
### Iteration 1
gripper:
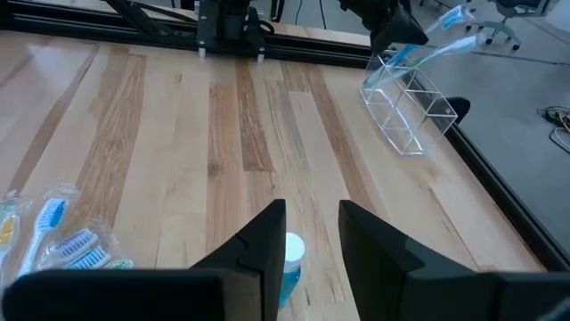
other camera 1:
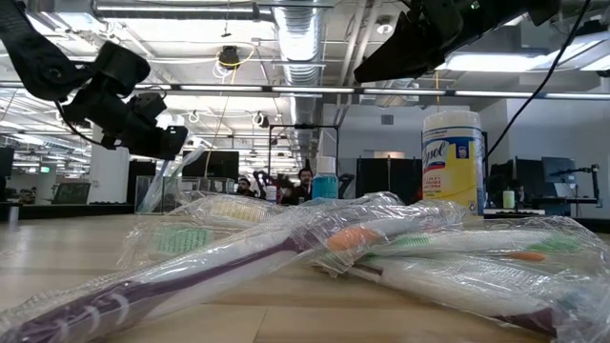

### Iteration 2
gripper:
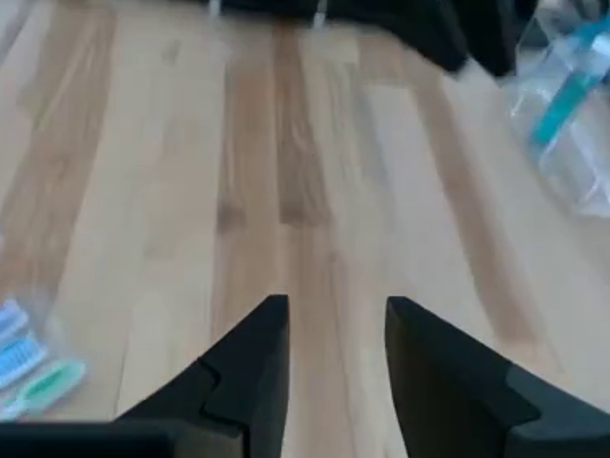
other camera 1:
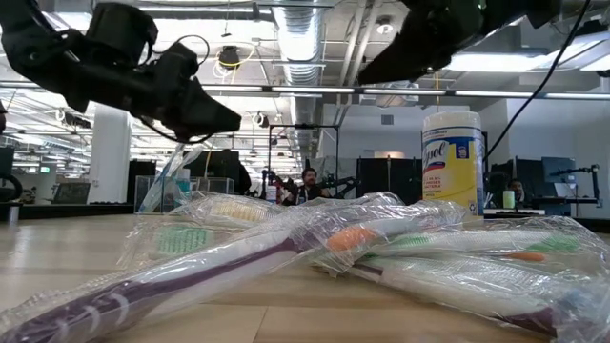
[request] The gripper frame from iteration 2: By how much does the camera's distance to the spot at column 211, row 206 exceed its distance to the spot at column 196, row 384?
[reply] Around 11.5 inches
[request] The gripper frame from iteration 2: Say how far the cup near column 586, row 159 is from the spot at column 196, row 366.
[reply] Around 19.6 inches
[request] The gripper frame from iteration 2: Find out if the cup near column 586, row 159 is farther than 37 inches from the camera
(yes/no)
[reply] No
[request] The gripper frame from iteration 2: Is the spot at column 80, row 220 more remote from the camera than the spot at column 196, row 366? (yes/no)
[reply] Yes
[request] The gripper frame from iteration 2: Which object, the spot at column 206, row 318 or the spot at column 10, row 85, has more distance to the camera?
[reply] The spot at column 10, row 85
